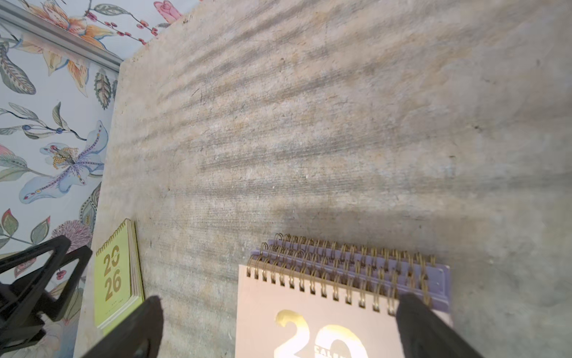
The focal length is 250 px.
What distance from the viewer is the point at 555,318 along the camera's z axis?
0.158m

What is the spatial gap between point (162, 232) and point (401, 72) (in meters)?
0.403

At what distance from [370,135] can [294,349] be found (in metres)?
0.180

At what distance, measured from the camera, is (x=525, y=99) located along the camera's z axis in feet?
0.590

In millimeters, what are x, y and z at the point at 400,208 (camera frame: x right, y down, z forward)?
(97, 23, 213)

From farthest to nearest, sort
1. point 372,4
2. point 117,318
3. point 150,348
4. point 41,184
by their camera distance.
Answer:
point 41,184
point 117,318
point 372,4
point 150,348

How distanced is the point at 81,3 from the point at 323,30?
55.7 cm

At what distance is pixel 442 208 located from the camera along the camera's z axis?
19.8cm

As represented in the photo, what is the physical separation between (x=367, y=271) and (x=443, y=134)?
121mm

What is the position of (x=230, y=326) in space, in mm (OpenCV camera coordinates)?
(-68, 165, 296)

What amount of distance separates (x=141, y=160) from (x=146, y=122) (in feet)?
0.250

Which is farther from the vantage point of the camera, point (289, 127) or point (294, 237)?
point (289, 127)

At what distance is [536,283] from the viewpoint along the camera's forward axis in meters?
0.164

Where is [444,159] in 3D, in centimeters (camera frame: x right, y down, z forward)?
(12.7, -1.5, 20.1)

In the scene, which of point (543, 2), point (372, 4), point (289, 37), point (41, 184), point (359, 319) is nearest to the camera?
point (359, 319)

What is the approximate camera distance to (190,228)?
367 mm

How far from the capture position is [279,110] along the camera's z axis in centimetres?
30.4

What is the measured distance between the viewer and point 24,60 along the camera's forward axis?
52.8 centimetres

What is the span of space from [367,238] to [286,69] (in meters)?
0.212

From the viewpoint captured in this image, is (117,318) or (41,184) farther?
(41,184)

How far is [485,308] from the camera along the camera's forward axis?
0.576 ft

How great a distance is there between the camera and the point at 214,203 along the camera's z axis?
0.346 meters

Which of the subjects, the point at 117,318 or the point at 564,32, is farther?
the point at 117,318
